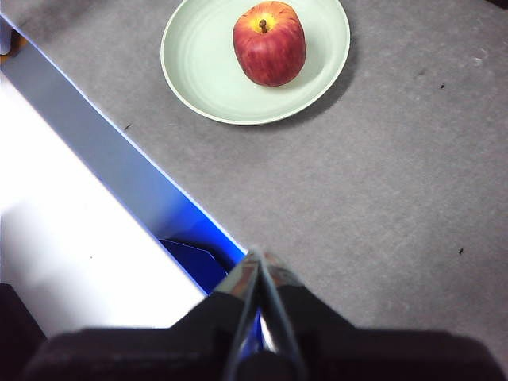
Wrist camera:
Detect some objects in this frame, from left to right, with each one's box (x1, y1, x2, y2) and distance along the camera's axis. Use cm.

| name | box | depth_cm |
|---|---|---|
| light green plate | [160, 0, 350, 125] | 40.2 |
| red apple | [233, 1, 306, 87] | 32.2 |

